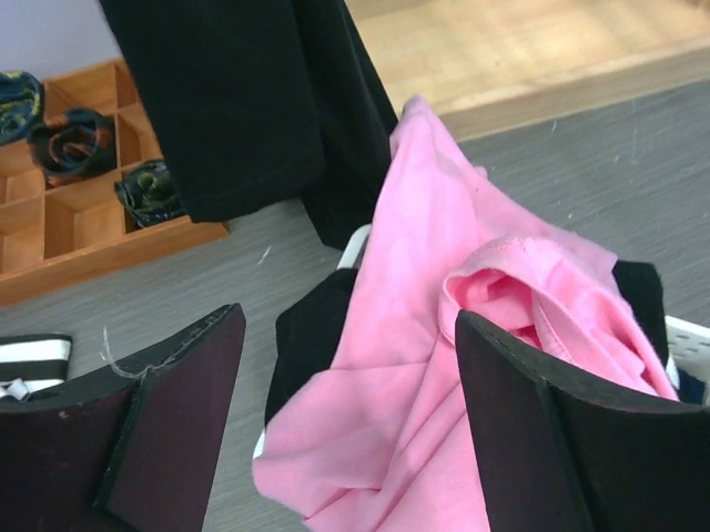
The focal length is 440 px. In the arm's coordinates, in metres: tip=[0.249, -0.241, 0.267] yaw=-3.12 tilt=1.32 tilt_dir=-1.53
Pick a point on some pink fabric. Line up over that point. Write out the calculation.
Pink fabric: pixel (368, 451)
Spot straight below the gripper: (367, 373)
Error right in the image ≈ 0.001 m
Error up in the image ≈ -0.040 m
Image right, in the arm's axes = (cos(yaw), sin(yaw)) = (cos(-3.12), sin(-3.12)) = (-1.000, -0.022)
Image up, in the arm's axes = (-sin(yaw), cos(yaw)) = (0.022, -1.000)
Move = error right * image right + error up * image up = 0.001 * (-1.000, -0.022) + (-0.040) * (0.022, -1.000) = (-0.002, 0.040) m
Goal = tip + move = (0.249, -0.241) + (-0.002, 0.040) = (0.247, -0.201) m
Distance to move = sqrt((-0.002)^2 + 0.040^2) = 0.040 m
Already lined up (within 0.02 m)? 0.040 >= 0.02, so no
